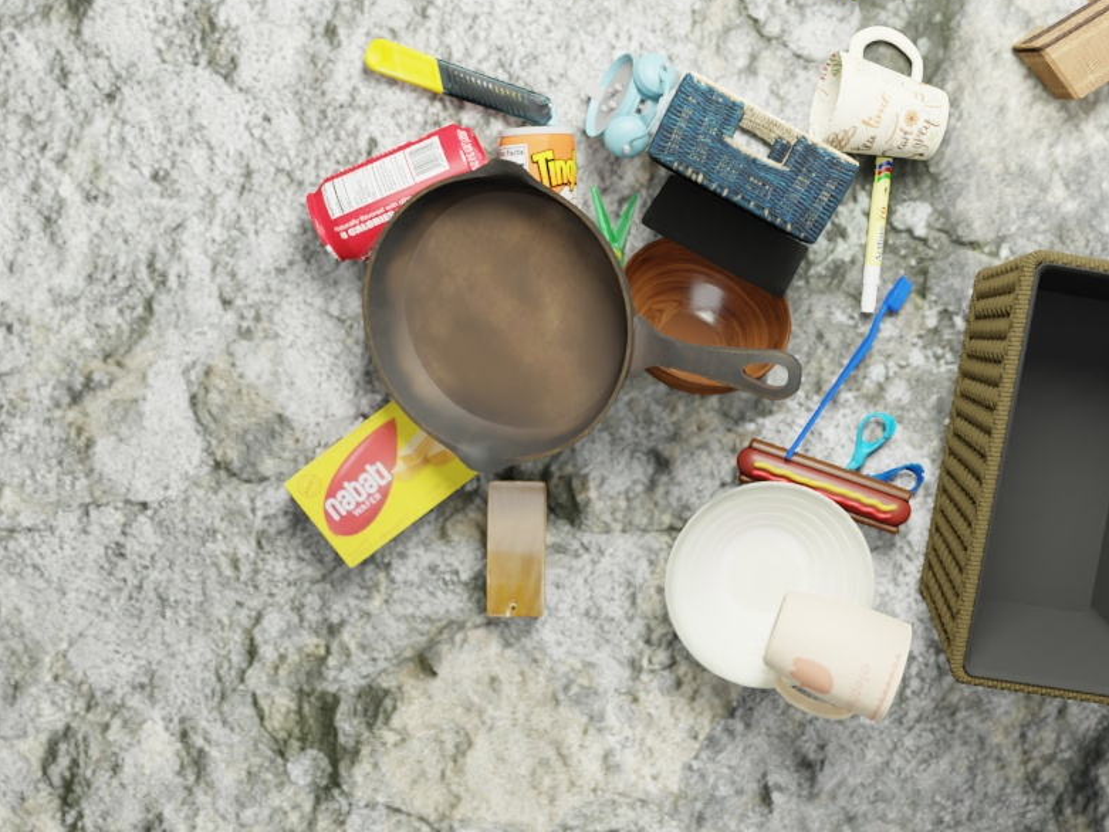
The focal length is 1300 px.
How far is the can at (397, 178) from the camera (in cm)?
106.3
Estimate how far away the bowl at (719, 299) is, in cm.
107.9
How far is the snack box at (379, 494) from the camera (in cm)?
109.7
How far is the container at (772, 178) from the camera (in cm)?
102.0
